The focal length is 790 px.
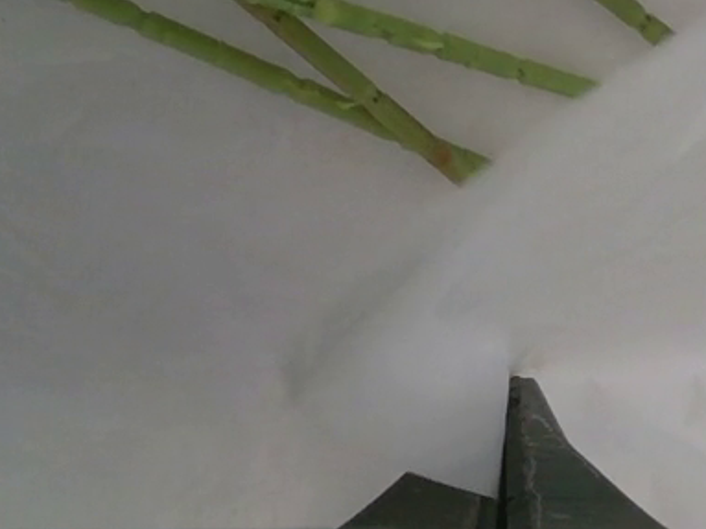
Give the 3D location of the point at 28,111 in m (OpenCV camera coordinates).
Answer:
(-0.057, -0.027, 0.157)

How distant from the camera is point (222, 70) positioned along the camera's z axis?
158 millimetres

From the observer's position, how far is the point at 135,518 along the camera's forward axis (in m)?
0.185

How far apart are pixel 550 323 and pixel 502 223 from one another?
0.028 meters

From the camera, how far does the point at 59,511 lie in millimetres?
182

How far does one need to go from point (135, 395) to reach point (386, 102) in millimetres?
80

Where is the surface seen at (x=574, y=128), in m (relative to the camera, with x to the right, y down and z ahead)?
(0.048, -0.030, 0.169)

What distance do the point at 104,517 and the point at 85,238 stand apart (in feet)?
0.206

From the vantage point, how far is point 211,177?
164 mm

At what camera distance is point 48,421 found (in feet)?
0.576

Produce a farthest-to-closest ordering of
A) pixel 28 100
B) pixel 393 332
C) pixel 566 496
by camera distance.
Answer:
pixel 393 332 > pixel 28 100 > pixel 566 496

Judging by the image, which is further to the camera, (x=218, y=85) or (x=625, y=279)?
(x=625, y=279)

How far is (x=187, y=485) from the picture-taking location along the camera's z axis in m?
0.184

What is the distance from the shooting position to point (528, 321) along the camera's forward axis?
0.597 feet

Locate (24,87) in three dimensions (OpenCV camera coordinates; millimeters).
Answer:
(-57, -31, 156)

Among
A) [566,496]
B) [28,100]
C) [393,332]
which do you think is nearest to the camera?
[566,496]

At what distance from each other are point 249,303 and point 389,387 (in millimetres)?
37

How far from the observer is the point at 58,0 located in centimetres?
15.2

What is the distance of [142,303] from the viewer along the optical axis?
0.170 metres

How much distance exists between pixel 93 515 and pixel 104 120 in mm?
85

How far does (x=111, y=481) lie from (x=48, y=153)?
2.77 inches

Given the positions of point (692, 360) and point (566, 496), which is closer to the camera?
point (566, 496)

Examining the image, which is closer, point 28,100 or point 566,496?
point 566,496
